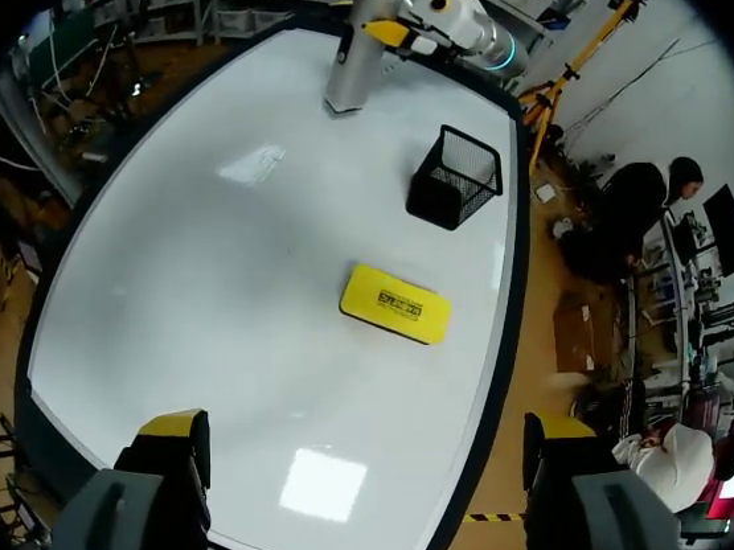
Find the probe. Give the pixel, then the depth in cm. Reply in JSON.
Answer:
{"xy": [353, 58], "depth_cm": 25.3}

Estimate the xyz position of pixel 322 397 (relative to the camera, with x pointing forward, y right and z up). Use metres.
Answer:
(0.248, -0.044, -0.117)

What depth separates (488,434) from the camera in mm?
274

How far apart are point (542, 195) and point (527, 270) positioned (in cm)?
170.7

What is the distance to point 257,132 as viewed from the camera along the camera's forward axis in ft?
1.09

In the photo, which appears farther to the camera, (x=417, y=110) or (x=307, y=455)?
(x=417, y=110)

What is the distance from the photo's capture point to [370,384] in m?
0.26

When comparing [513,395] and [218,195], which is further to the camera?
[513,395]

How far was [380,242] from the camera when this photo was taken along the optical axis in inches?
12.50

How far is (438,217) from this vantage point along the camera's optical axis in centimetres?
34.1

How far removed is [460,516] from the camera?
0.23 m

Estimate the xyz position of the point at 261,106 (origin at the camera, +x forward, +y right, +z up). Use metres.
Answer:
(0.352, -0.161, 0.263)

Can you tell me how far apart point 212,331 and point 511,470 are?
1.49 m

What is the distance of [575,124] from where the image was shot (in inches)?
65.06

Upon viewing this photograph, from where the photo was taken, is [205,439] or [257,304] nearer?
[205,439]

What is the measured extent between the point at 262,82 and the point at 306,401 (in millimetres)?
488

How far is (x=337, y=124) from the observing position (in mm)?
367

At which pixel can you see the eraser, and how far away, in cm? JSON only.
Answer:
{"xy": [396, 304], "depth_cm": 26.9}

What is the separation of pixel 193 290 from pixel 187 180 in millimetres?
149
